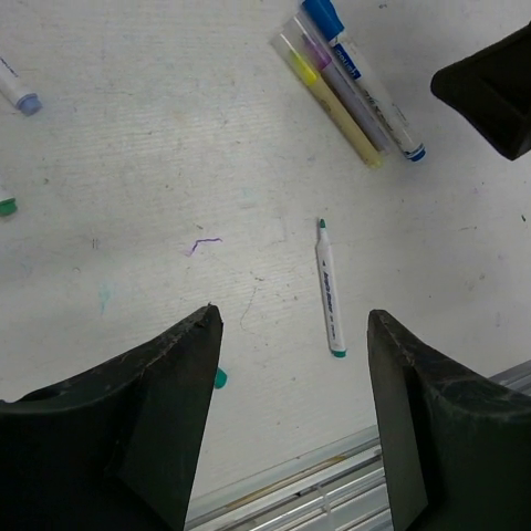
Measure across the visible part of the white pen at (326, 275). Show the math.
Actual size ≈ 10.9 cm
Edges: (319, 223), (339, 357)
Size in the image = √((339 − 319)² + (357 − 223)²) = 135 px
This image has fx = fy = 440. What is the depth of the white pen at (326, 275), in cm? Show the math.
Distance = focal length × actual size / size in the image = 440 × 10.9 / 135 = 35.5 cm
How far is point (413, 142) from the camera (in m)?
0.340
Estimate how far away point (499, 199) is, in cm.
40.5
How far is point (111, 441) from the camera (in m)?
0.071
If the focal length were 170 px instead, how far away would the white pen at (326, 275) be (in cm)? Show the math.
Distance = focal length × actual size / size in the image = 170 × 10.9 / 135 = 13.7 cm
